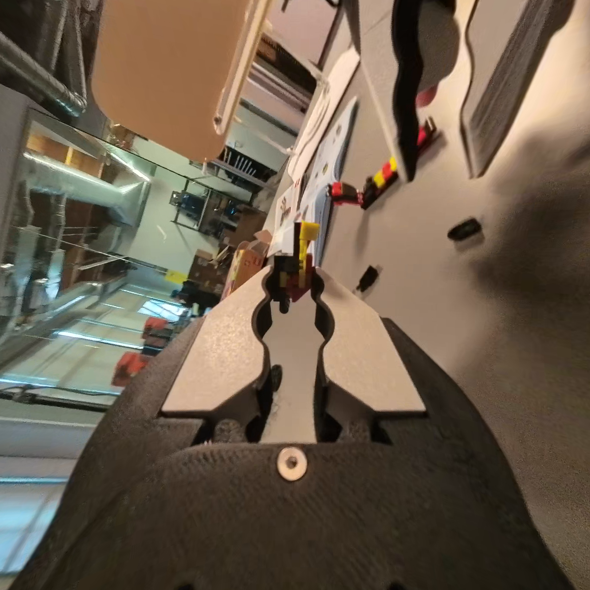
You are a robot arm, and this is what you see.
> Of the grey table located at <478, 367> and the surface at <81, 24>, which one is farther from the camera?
the surface at <81, 24>
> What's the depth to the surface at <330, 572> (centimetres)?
4 centimetres
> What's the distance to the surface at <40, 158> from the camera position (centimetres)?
293 centimetres
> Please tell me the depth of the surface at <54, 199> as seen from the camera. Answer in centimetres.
343 centimetres
